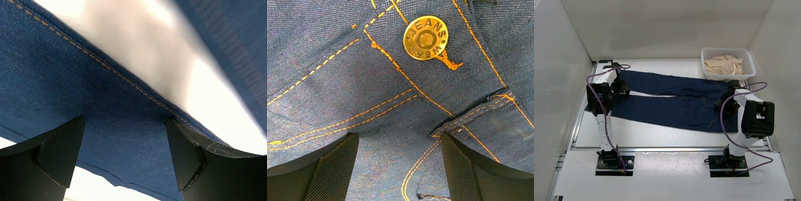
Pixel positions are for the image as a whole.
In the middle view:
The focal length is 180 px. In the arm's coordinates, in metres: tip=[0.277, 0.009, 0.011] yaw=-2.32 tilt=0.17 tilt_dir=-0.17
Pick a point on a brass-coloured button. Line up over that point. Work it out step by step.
Brass-coloured button: pixel (425, 38)
Where the gripper would land: (399, 135)
Gap right in the picture: about 0.016 m
Gap up in the picture: about 0.079 m
Picture right, in the arm's axes = (cos(yaw), sin(yaw)) = (cos(-2.32), sin(-2.32)) = (-0.681, -0.732)
Picture up, in the arm's axes = (-sin(yaw), cos(yaw)) = (0.732, -0.681)
Move = gap right * picture right + gap up * picture up = 0.016 * (-0.681, -0.732) + 0.079 * (0.732, -0.681) = (0.047, -0.066) m
New position = tip + move = (0.277, 0.009) + (0.047, -0.066) = (0.324, -0.057) m
Distance to move = sqrt(0.047^2 + (-0.066)^2) = 0.081 m
Lined up already (within 0.02 m)? 0.081 >= 0.02, so no
